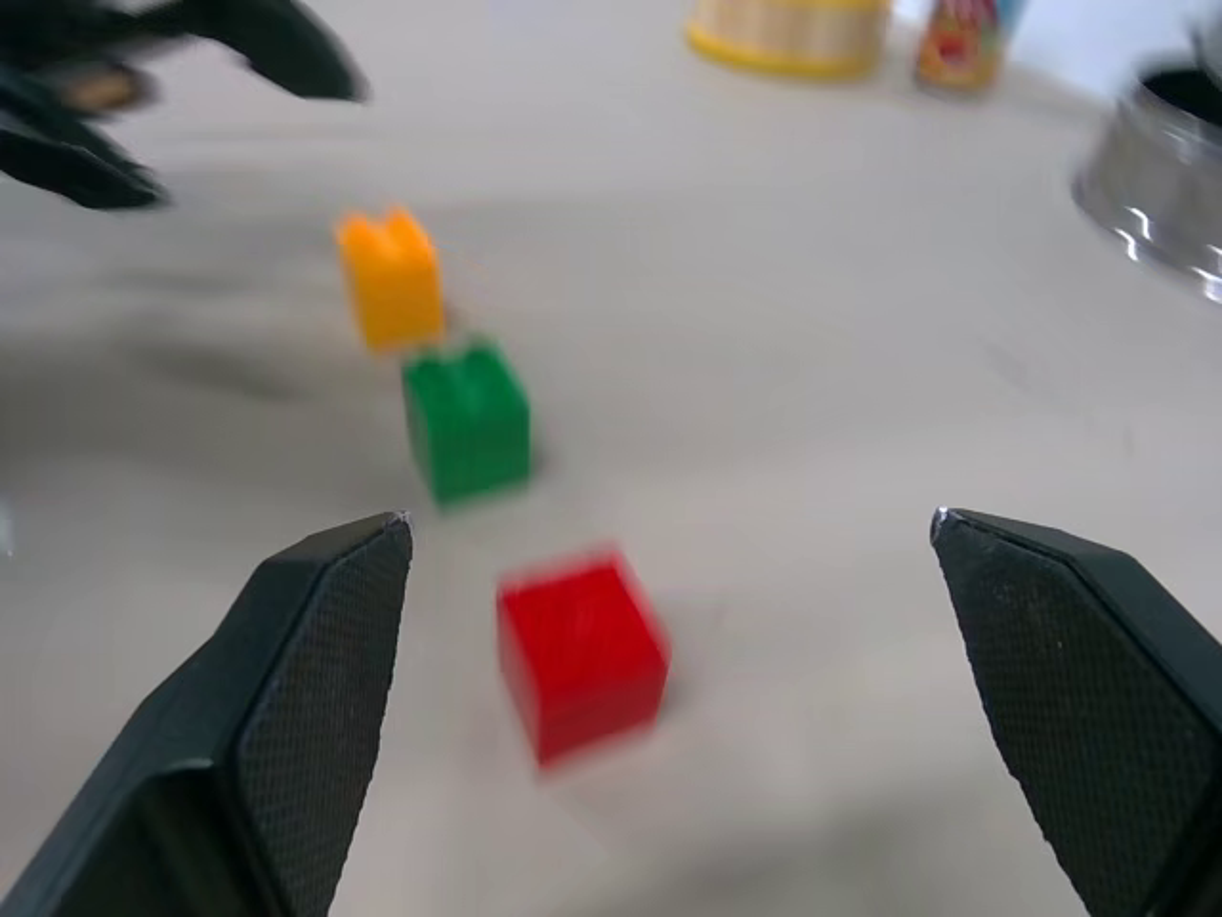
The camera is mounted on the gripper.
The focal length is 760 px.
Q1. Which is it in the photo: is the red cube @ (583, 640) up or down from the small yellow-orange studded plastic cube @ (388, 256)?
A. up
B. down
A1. B

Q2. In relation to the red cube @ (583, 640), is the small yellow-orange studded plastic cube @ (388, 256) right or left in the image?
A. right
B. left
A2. B

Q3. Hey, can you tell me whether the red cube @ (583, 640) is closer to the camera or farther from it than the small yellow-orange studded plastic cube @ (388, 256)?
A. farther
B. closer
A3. B

